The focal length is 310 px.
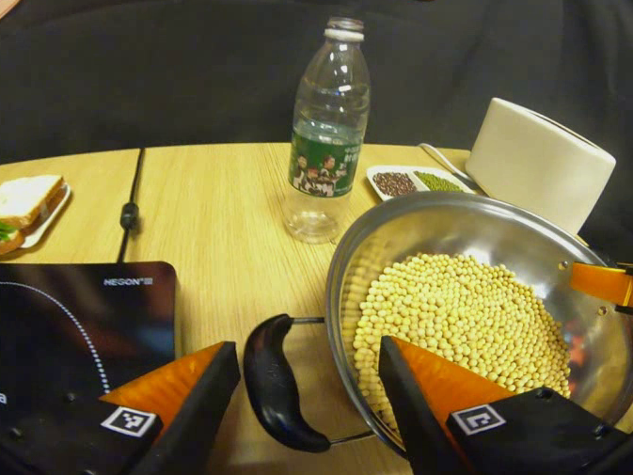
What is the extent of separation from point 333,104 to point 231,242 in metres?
0.176

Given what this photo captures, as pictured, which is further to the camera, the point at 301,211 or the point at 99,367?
the point at 301,211

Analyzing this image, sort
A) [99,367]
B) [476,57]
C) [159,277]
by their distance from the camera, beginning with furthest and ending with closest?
[476,57] > [159,277] > [99,367]

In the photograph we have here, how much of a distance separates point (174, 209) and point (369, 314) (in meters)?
0.248

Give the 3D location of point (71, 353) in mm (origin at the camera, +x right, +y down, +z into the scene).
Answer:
(-138, 81, 118)

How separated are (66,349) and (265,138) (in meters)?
0.517

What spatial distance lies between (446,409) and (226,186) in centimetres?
36.2

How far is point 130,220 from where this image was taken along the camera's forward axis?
25.8 cm

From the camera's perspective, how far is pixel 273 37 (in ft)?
1.313

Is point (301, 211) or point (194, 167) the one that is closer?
point (301, 211)

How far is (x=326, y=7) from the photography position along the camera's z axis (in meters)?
0.379

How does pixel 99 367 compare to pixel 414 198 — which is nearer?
pixel 99 367

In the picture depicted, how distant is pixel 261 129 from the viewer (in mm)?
526

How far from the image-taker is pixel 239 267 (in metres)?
0.268

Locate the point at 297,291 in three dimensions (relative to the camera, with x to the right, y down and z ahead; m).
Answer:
(-0.016, 0.053, 0.259)

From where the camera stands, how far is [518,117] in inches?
13.49

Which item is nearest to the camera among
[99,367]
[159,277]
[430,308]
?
[99,367]

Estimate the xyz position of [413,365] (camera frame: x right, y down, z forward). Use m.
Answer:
(0.046, 0.069, 0.125)

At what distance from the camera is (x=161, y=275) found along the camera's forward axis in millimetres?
183

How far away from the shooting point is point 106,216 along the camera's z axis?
11.32 inches

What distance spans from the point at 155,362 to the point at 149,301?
1.88 inches

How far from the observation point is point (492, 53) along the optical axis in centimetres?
49.7

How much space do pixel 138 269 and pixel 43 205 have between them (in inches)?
8.24
